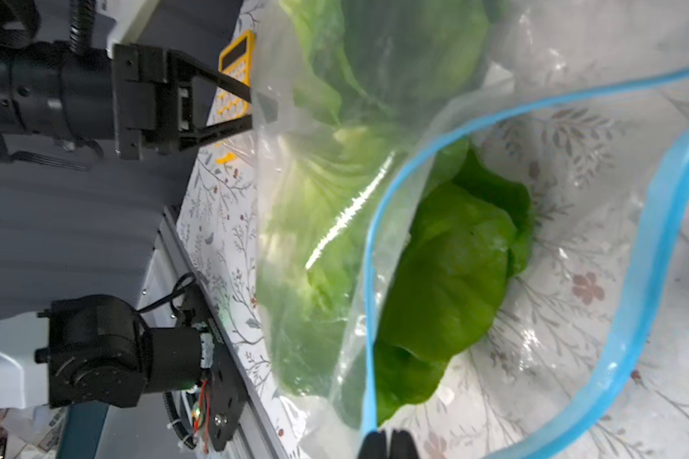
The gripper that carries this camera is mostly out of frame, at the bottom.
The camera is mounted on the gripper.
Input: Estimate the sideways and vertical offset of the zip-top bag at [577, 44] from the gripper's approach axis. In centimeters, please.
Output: right by 9.3 centimeters, up by 6.5 centimeters
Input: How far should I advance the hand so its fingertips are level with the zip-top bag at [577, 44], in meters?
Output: 0.167 meters
